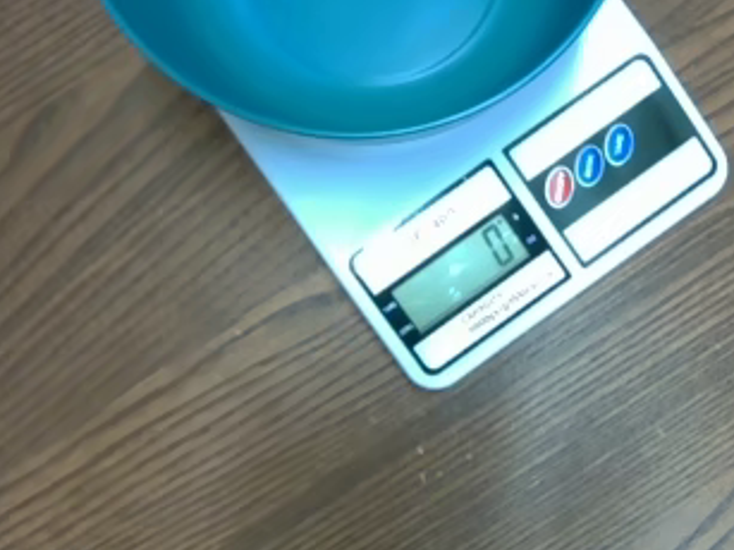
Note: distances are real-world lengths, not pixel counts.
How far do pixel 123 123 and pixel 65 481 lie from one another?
0.15 m

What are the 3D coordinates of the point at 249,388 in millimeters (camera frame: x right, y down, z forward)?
(-46, 46, 322)

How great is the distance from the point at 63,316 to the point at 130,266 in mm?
34

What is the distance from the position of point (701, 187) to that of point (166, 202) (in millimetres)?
216

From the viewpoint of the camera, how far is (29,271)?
1.107ft

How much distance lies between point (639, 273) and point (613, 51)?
0.290 ft

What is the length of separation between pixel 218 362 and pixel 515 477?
129 mm

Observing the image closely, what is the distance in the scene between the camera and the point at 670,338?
0.998 feet

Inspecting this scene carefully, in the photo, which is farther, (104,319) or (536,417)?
(104,319)

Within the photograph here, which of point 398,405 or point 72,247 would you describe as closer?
point 398,405

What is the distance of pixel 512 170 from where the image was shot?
0.30m

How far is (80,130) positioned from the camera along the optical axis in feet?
1.12

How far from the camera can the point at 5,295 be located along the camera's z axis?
1.108 ft

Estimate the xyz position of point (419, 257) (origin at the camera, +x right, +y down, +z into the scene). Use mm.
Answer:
(21, -7, 300)

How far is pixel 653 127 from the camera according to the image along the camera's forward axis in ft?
0.97

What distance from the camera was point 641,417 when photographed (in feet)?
0.99

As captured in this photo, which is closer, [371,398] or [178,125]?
[371,398]

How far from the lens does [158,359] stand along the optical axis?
327mm

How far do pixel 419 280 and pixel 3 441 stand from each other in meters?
0.18

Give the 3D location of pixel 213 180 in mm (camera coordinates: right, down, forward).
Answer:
(-61, -38, 333)

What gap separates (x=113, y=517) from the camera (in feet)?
1.06
